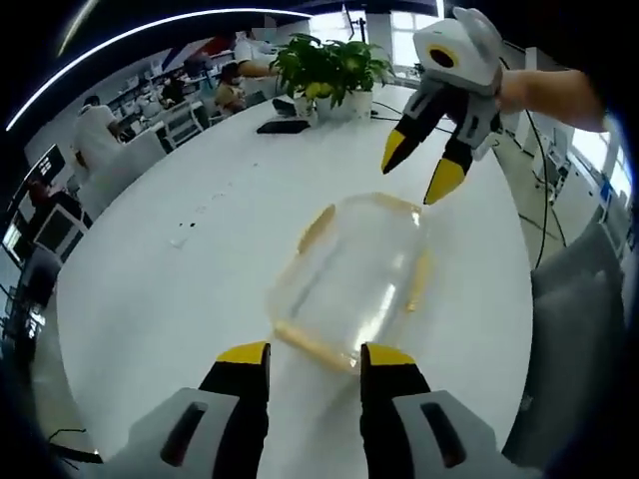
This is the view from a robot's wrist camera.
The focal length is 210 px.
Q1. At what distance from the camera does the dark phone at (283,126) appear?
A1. 59.9 centimetres

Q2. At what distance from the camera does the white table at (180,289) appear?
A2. 25.8 centimetres

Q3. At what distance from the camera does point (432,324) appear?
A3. 20.0 centimetres

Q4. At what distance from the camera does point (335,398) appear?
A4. 16.5 centimetres

